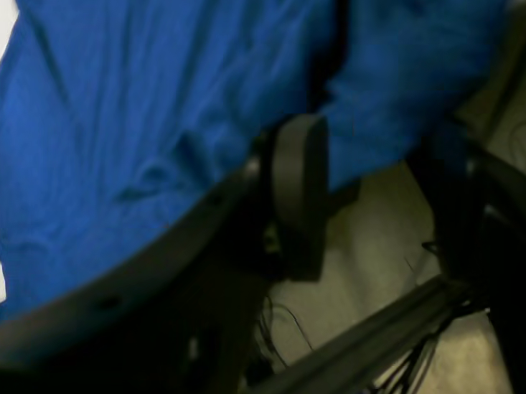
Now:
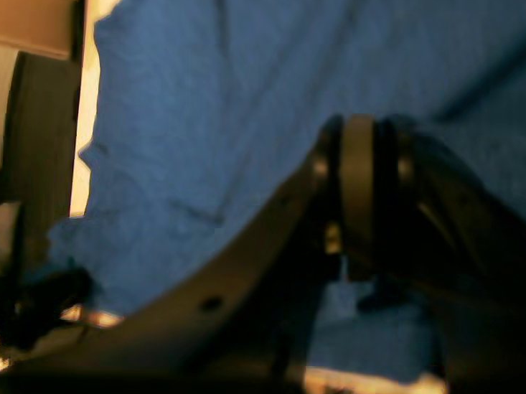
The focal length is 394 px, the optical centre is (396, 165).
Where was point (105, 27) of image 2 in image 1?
out of view
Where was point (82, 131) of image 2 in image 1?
out of view
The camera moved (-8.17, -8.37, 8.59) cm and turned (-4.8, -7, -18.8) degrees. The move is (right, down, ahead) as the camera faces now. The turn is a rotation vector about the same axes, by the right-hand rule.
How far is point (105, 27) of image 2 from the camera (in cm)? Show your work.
Match in image 1: out of view, so can't triangulate
Estimated depth ≈ 47.7 cm
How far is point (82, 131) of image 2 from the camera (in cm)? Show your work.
Match in image 1: out of view, so can't triangulate
Estimated depth ≈ 52.5 cm
